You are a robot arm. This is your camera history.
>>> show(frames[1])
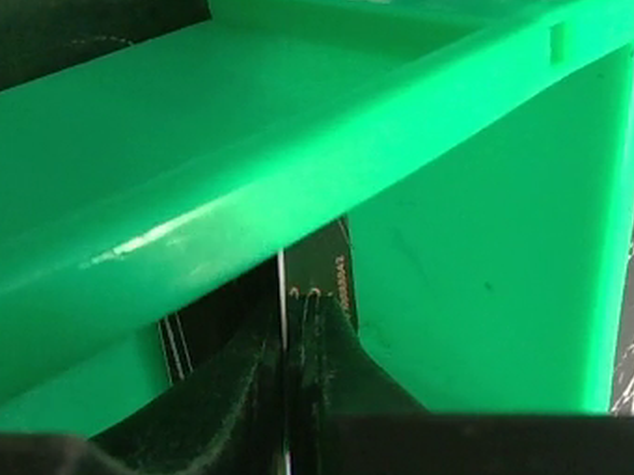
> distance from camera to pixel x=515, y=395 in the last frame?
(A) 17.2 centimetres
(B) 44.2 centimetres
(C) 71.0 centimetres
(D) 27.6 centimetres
A
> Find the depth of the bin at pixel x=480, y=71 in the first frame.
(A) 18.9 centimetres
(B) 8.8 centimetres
B
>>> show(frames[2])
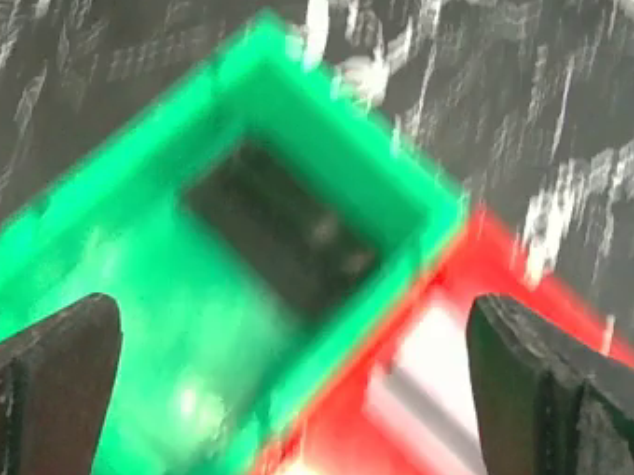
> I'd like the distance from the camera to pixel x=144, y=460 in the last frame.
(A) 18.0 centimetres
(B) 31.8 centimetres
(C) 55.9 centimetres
B
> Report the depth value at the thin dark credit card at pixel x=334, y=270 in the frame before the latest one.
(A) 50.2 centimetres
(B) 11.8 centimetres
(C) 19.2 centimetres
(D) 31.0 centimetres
C
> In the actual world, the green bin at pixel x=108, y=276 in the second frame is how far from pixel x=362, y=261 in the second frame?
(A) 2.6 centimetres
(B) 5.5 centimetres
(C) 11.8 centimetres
C
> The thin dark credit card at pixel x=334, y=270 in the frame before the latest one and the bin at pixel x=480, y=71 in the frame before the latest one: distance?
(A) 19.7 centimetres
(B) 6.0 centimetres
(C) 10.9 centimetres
C
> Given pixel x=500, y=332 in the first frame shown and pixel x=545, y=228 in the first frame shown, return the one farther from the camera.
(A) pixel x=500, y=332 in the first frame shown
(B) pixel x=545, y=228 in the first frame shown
A
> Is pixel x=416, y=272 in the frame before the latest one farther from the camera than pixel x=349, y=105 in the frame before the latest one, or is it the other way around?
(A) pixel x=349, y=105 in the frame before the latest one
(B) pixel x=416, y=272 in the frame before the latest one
B
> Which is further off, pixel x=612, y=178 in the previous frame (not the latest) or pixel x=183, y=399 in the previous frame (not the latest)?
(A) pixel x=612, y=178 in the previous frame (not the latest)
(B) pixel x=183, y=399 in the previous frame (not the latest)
A
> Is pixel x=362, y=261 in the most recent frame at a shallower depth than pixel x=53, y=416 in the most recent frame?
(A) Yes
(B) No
B
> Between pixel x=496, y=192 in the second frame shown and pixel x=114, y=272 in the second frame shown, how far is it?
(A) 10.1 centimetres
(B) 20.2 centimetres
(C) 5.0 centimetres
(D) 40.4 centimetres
B
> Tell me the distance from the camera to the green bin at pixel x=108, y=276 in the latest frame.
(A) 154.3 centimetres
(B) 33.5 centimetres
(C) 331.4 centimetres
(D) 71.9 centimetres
B
